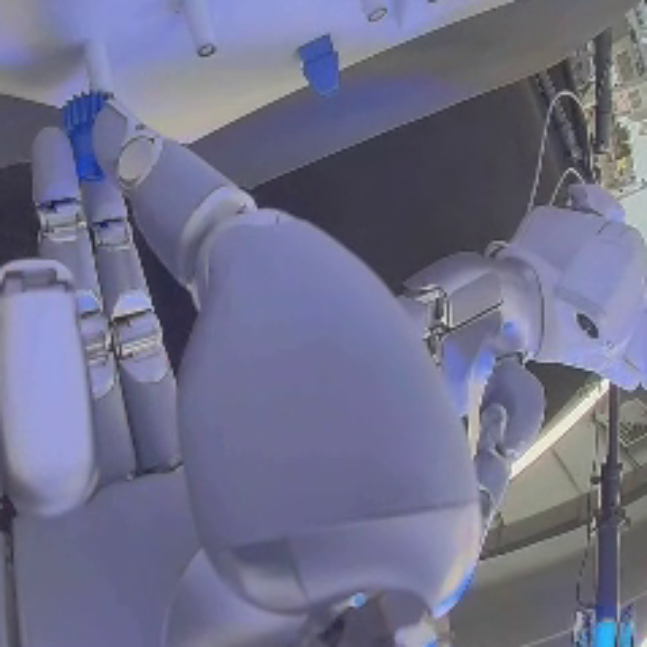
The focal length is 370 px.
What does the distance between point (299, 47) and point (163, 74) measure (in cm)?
7.8

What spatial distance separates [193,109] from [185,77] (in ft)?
0.159

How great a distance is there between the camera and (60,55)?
9.3 centimetres

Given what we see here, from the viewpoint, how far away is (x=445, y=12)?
18.8 centimetres

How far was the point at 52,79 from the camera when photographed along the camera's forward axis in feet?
0.340

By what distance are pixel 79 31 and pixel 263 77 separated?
0.431ft

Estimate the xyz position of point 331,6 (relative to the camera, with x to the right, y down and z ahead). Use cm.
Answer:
(1.2, -12.0, 15.1)

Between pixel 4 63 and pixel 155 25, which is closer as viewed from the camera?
pixel 4 63

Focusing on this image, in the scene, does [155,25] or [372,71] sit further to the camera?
[372,71]

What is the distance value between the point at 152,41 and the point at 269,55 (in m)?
0.076

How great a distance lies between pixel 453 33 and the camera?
9.57 inches

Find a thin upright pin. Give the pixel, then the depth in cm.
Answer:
[204, 23], 10.5 cm

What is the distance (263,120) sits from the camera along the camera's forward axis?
0.294 meters

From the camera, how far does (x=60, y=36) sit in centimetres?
8.5

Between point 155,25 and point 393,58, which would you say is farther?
point 393,58

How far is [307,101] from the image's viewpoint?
0.945 feet

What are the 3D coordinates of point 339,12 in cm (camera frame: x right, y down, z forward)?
(1.6, -12.3, 15.9)

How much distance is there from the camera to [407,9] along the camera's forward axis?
165mm
